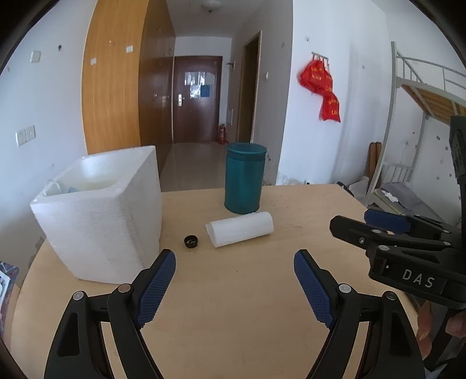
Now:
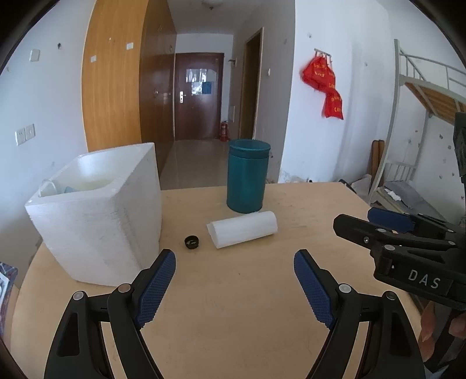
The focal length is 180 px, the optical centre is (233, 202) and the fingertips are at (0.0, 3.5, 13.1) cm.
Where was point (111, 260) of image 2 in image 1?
[114, 258]
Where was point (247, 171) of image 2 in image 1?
[244, 174]
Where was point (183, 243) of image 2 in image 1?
[182, 242]
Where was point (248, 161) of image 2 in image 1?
[246, 164]
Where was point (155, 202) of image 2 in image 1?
[156, 203]
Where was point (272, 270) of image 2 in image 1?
[268, 269]
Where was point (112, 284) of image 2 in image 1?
[114, 282]
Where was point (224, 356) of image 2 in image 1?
[223, 351]
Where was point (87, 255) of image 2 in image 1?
[91, 254]
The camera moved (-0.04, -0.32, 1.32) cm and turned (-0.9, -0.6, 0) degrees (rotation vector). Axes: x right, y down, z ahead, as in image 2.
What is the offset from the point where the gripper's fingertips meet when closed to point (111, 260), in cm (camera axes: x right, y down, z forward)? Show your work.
Same point in image 1: (114, 258)
Lens distortion: too large to triangulate
Depth by eye ≈ 18.0 cm
Right of the camera ≈ -15.5 cm
Down from the camera ≈ 7.3 cm
Offset = (right, down, depth) − fingertips = (-15.5, 7.3, 18.0) − (0.0, 3.5, 13.1) = (-15.5, 3.8, 4.9) cm
Between the fingers? no
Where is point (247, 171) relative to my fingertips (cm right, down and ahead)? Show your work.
Same point in image 1: (244, 174)
Lens distortion: small
Corrected for the turn = (244, 174) rotated by (0.9, 0.6, 0) degrees = (246, 171)
Parallax in x = 246 − 247 = -1 px, too small to triangulate
Depth by eye ≈ 34.4 cm
Right of the camera = (x − centre x) × depth / focal length = (247 − 233) × 34.4 / 180 = 2.7 cm
Down from the camera = (y − centre y) × depth / focal length = (171 − 202) × 34.4 / 180 = -5.9 cm
Offset = (right, down, depth) − fingertips = (2.7, -5.9, 34.4) − (0.0, 3.5, 13.1) = (2.7, -9.4, 21.3) cm
Between the fingers? no
